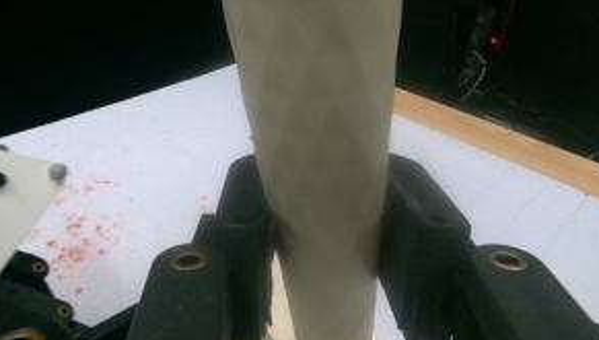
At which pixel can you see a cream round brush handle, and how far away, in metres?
(313, 137), 0.068 metres

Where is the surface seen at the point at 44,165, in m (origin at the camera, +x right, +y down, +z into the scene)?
(-0.088, -0.001, 0.150)

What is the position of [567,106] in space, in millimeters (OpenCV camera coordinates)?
(977, -233, 1663)

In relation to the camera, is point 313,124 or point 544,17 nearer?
point 313,124

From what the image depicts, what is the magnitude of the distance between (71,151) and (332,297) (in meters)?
0.358

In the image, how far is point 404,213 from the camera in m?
0.081

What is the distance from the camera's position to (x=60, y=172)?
153mm

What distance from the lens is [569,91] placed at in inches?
64.77

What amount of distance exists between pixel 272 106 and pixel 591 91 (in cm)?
182.9

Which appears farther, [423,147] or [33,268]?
[423,147]

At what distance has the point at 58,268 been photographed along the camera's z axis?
27.1 cm

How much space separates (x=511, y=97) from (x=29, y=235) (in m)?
1.932

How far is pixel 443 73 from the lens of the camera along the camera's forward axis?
5.290ft

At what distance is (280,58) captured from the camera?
61 millimetres

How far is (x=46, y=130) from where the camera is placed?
0.409 m

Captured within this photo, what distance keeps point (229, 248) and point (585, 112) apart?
185.2cm

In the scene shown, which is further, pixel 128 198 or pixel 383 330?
pixel 128 198

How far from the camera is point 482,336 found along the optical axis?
0.068 meters
